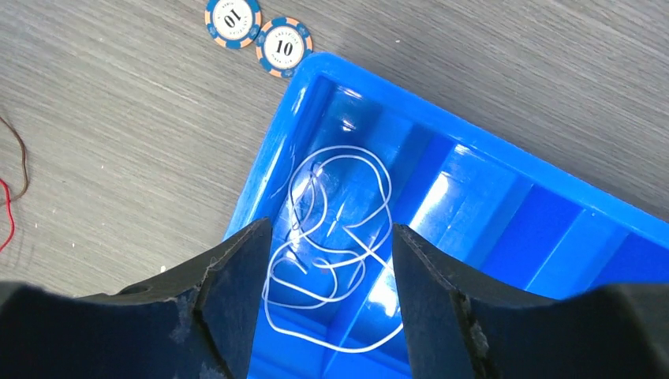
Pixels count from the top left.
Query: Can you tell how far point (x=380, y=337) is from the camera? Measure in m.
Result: 0.285 metres
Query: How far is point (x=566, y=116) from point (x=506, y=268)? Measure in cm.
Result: 11.6 centimetres
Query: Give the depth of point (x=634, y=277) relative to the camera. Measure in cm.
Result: 23.1 centimetres
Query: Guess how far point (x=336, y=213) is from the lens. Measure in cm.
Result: 26.4 centimetres
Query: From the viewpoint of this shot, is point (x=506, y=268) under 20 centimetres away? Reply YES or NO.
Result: NO
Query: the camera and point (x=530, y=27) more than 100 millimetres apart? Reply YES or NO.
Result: YES
